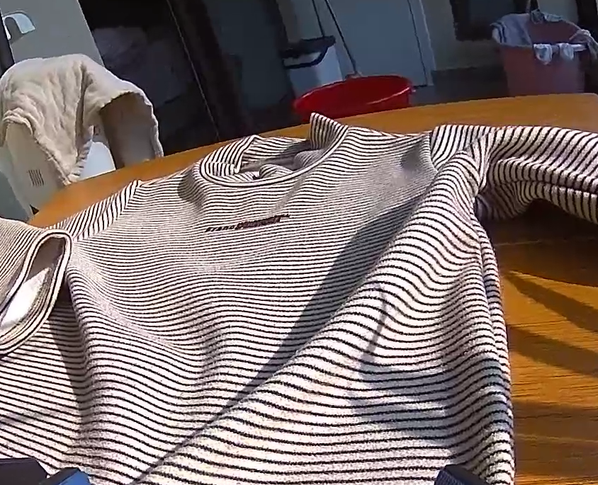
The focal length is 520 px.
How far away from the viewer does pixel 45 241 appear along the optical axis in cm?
32.6

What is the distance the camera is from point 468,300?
0.211m

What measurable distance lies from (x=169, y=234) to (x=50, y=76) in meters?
0.392

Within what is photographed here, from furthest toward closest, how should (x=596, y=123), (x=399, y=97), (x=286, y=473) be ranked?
(x=399, y=97) > (x=596, y=123) > (x=286, y=473)

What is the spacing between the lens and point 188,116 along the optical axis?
2683mm

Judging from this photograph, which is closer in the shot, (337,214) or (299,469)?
(299,469)

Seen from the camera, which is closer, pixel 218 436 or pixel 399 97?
pixel 218 436

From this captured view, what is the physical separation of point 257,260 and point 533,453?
7.14 inches

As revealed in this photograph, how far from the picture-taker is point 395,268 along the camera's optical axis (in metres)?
0.223

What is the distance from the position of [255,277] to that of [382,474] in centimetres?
14.3

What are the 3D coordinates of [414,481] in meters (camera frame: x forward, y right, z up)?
(0.148, 0.037, -0.072)

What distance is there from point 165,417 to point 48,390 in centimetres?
8.5

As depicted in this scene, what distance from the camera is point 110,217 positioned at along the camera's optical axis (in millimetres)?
380

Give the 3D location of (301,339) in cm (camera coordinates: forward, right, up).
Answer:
(22.6, 0.1, -4.2)

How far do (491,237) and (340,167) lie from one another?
0.443 ft

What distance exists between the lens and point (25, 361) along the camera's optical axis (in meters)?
0.272

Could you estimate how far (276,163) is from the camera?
1.394ft

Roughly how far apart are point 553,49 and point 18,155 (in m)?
1.844

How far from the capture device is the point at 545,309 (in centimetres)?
21.6

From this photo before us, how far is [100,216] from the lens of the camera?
37.7 centimetres

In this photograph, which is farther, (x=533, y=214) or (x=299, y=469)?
(x=533, y=214)

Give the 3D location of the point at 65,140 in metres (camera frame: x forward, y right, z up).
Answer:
(0.623, -0.291, 0.140)

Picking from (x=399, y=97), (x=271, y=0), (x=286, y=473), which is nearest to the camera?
(x=286, y=473)
